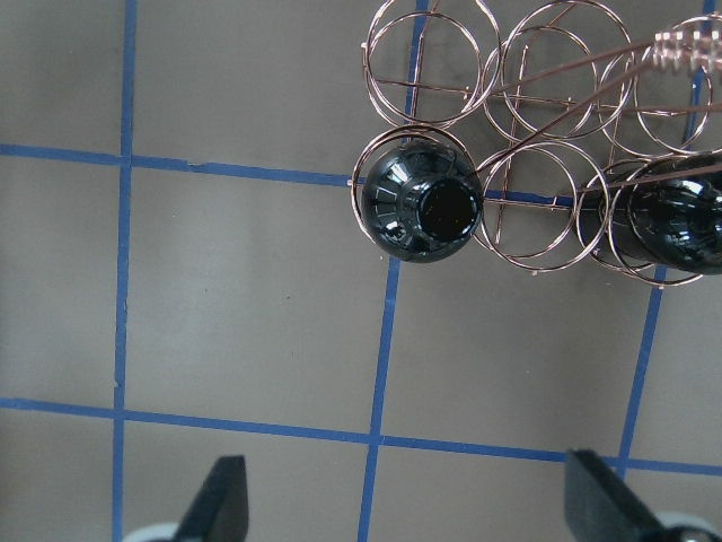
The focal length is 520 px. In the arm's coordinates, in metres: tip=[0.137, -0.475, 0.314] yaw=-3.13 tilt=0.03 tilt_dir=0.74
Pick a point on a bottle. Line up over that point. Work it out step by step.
Bottle: at (422, 191)
Where the gripper would land: (386, 295)
Gap right in the image ≈ 0.012 m
Gap up in the image ≈ 0.084 m
Image right, in the arm's axes = (cos(yaw), sin(yaw)) = (cos(-3.13), sin(-3.13)) = (-1.000, -0.012)
Image up, in the arm's axes = (-sin(yaw), cos(yaw)) = (0.012, -1.000)
Move = gap right * image right + gap up * image up = 0.012 * (-1.000, -0.012) + 0.084 * (0.012, -1.000) = (-0.011, -0.084) m
Goal = tip + move = (0.137, -0.475) + (-0.011, -0.084) = (0.126, -0.559) m
Distance to move = sqrt((-0.011)^2 + (-0.084)^2) = 0.085 m
Lined up before the move (within 0.02 m)? 0.085 >= 0.02, so no
